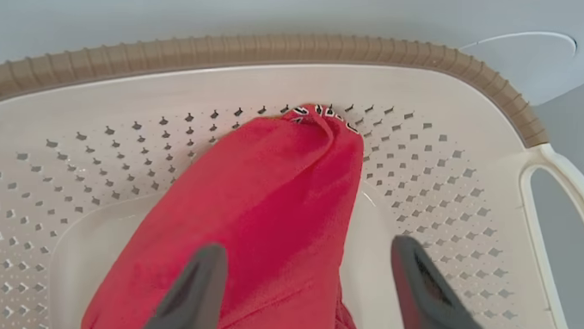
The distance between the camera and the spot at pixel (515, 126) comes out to 19 cm.
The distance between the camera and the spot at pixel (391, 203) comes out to 29 cm.
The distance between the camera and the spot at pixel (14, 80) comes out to 15 cm.
